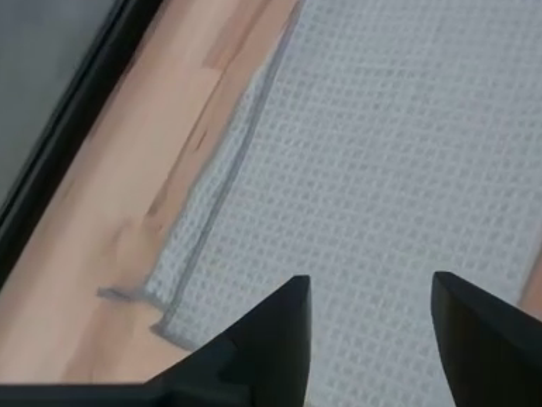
How far off is the point at (483, 235) from the point at (428, 223) in cm? -> 2.8 centimetres
Quick one: the point at (483, 235) or the point at (197, 165), which is farther out from the camera? -> The point at (197, 165)
How much distance separates the camera from the point at (96, 166) in cm? -> 36.4 centimetres
Assess if the point at (75, 168) is at a larger distance from the camera than the point at (532, 387). Answer yes or no. -> Yes
